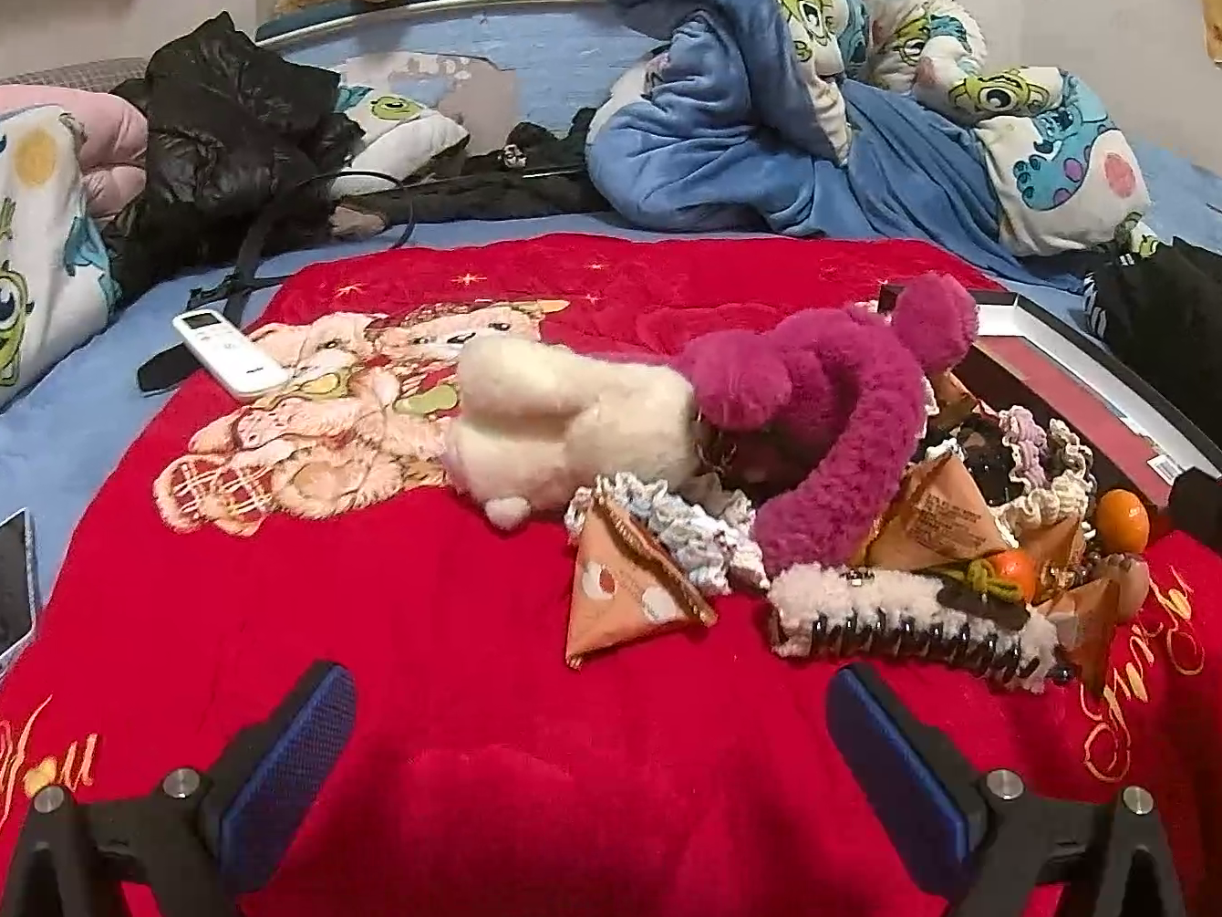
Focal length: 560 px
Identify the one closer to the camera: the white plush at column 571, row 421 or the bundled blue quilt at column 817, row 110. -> the white plush
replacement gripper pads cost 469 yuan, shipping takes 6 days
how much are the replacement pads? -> 469 yuan
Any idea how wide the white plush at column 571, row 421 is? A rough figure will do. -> 6 cm
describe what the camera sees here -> A two-jawed gripper faces a red blanket with cream and magenta plush items, triangular orange packets, hair accessories and small orange fruits on it, with pillows and dark clothes behind.
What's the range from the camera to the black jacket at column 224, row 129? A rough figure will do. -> 57 cm
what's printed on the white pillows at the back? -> colorful cartoon monsters
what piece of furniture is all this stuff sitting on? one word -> Bed
